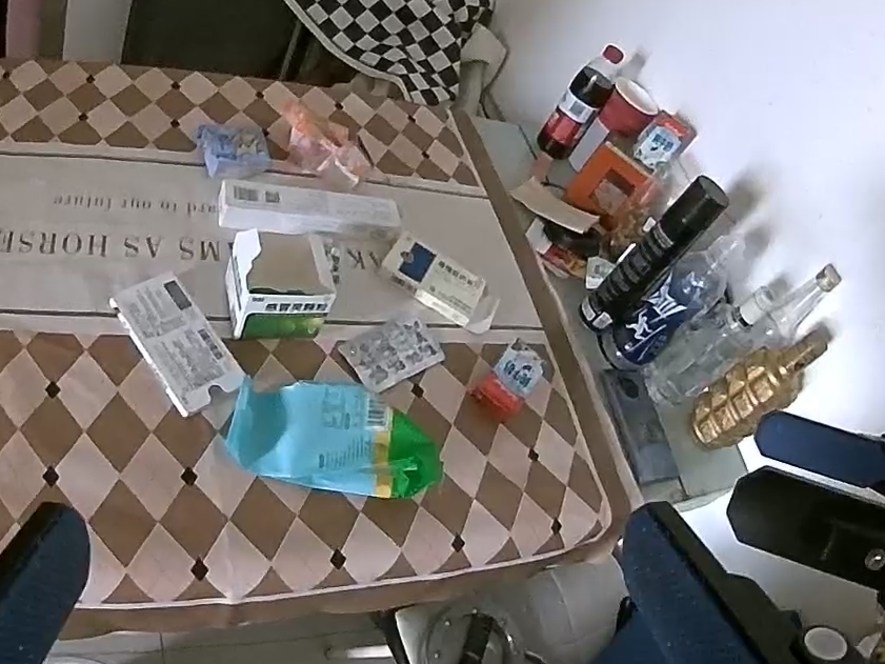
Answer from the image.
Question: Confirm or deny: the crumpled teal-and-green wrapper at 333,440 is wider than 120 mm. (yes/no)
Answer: No

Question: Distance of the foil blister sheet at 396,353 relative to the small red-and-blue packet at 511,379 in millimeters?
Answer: 123 mm

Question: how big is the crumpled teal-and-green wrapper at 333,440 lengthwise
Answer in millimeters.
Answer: 182 mm

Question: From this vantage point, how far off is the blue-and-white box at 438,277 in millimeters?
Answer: 729 mm

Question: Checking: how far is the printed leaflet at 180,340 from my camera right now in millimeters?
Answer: 576 mm

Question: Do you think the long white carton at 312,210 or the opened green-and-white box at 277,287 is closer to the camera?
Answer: The opened green-and-white box

